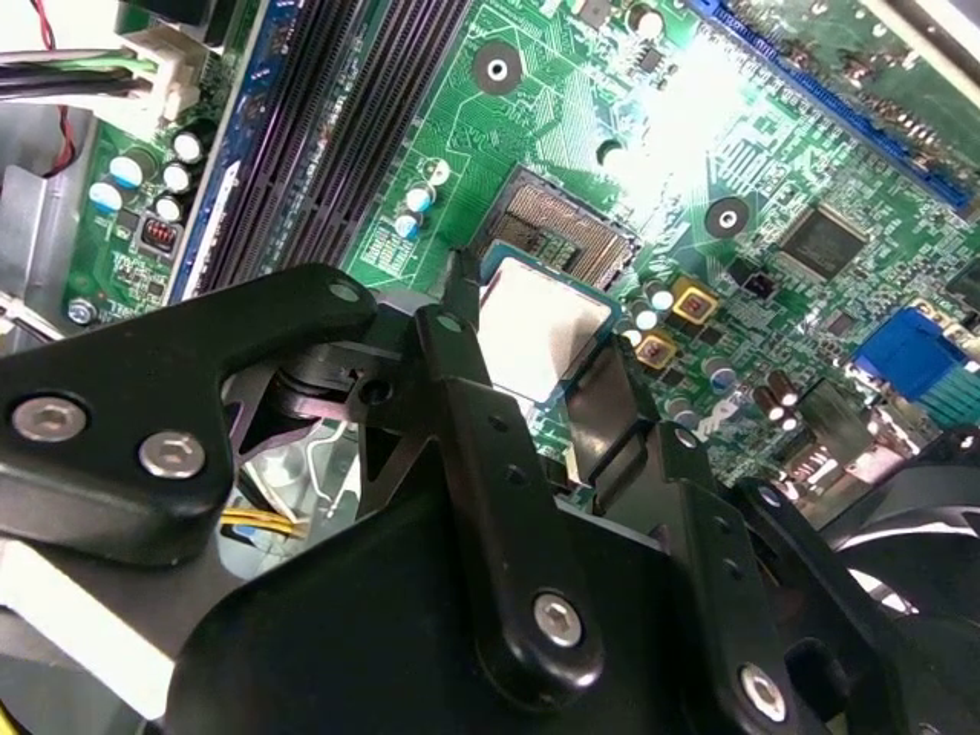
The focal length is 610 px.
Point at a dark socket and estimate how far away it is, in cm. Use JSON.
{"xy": [559, 230], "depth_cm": 16.8}
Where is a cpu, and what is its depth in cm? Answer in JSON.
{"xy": [539, 325], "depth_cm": 15.0}
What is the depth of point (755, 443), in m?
0.216
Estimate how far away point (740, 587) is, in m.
0.083
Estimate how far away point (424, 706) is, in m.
0.056
